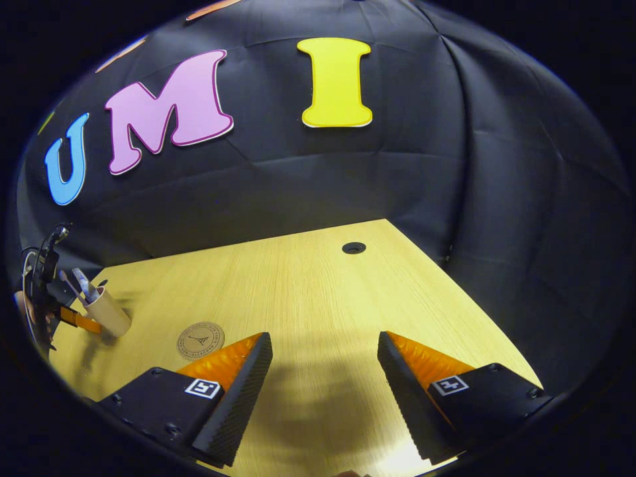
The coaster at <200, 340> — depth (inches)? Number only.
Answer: 10.0
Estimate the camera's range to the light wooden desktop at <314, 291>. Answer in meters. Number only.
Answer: 0.344
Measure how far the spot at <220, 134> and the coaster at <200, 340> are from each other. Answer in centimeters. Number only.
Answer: 46.0
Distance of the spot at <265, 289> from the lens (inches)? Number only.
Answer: 14.5
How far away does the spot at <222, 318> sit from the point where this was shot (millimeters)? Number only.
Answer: 301
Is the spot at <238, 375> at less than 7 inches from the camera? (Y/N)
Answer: Y
